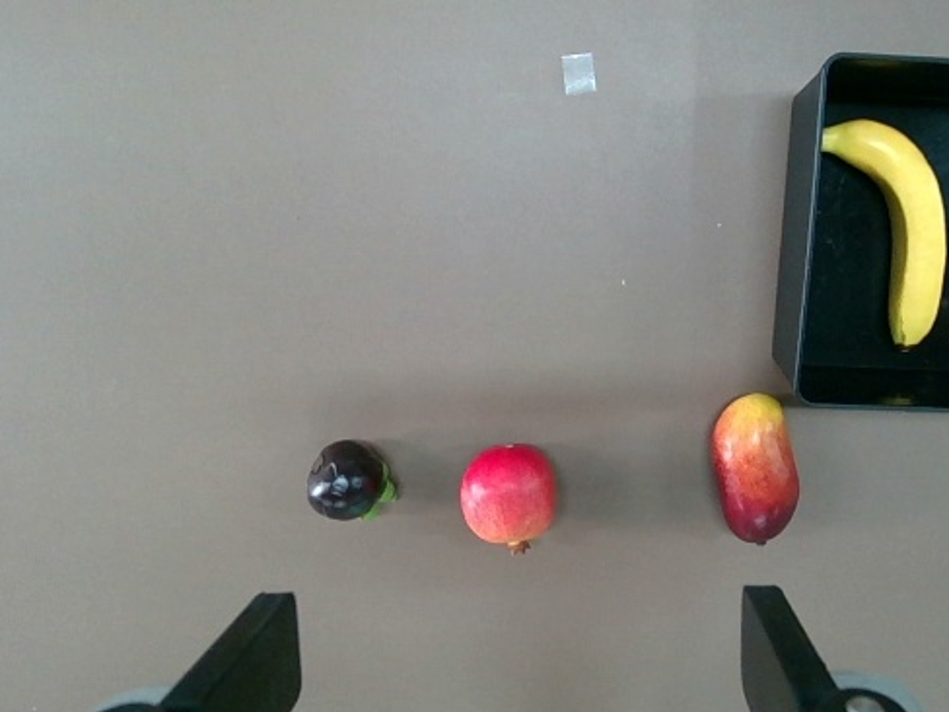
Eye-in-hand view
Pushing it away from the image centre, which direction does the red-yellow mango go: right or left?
Right
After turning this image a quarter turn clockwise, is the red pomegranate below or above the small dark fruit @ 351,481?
Below
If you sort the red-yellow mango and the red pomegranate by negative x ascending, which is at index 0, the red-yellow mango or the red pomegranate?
The red-yellow mango
